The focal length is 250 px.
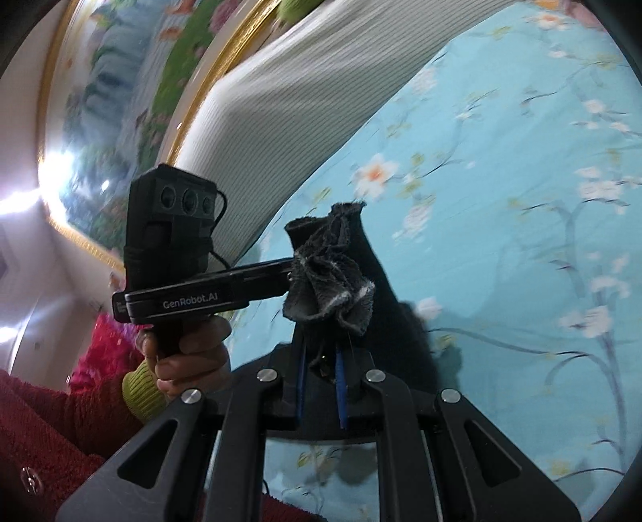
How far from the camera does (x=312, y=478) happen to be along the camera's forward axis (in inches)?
8.81

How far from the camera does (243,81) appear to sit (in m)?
0.449

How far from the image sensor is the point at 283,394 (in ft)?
0.237

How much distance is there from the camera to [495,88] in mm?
229

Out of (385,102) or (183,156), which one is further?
(183,156)

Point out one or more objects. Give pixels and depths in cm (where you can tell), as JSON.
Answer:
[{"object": "white ribbed pillow", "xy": [289, 96], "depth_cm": 46.8}, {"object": "gold-framed painting", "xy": [120, 92]}]

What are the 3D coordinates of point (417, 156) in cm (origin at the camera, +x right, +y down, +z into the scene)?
(16.3, -17.7, 35.2)

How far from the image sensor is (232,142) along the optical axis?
54.8 cm

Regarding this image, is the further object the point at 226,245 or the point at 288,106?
the point at 226,245

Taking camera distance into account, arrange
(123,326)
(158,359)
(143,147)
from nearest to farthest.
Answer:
(158,359) < (123,326) < (143,147)

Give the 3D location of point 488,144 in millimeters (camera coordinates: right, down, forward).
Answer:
(219, -154, 233)

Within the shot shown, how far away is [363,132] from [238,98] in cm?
30.9

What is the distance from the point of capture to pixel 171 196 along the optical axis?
0.520ft

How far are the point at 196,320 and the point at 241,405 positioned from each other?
13.3 centimetres

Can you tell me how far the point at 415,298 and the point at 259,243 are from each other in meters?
0.570

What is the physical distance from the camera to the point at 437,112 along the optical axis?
33.3cm

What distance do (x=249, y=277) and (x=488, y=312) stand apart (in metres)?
0.197

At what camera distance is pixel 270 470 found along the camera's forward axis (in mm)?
285
